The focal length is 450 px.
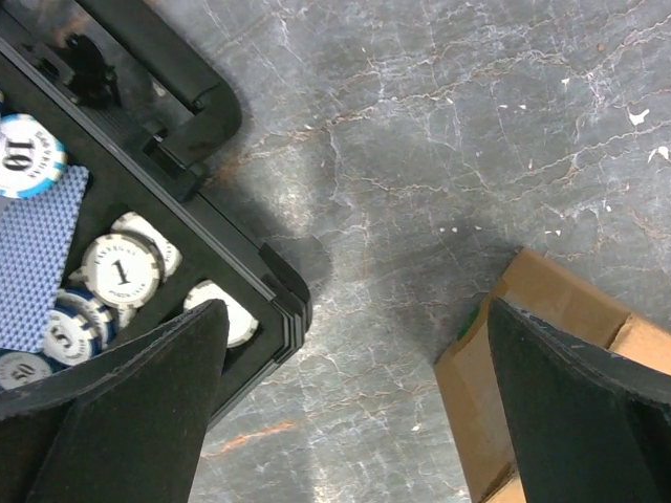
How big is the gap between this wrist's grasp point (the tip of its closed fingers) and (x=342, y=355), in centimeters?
14.4

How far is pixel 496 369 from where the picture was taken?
13.6 cm

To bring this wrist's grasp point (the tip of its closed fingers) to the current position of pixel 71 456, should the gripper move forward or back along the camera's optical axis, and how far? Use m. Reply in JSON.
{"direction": "back", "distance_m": 0.078}

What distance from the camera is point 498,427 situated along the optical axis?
0.181 meters

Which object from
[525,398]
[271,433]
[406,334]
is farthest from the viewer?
[271,433]

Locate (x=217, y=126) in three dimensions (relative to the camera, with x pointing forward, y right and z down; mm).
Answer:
(231, -59, -63)

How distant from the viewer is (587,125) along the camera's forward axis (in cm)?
24.4

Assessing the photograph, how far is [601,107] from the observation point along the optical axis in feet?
0.794

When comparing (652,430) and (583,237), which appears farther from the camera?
(583,237)

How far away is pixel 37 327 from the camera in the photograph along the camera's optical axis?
0.206m

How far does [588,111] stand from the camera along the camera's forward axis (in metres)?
0.243

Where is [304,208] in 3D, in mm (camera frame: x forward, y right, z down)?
(267, -18, -25)

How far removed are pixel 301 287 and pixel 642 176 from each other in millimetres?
203

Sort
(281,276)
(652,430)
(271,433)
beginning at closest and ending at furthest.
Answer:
(652,430) → (281,276) → (271,433)

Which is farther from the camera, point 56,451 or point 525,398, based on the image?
point 525,398

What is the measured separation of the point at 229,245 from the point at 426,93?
0.441 feet

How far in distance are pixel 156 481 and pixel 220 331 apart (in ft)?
0.169

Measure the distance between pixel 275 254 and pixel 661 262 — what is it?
22.7 centimetres

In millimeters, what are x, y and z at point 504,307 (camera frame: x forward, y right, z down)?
(129, 49, 16)

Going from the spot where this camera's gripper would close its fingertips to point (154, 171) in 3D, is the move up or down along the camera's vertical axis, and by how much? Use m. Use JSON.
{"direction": "up", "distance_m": 0.056}

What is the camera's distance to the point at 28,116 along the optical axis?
217 millimetres

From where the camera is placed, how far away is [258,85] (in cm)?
25.4

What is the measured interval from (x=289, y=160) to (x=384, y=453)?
0.198m

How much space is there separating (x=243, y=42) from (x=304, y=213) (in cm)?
9.9

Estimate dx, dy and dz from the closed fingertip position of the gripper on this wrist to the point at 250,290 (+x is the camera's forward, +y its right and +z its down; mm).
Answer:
(69, -47, 0)

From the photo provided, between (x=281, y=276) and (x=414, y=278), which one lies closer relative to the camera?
(x=281, y=276)

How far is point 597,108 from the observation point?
24.2 centimetres
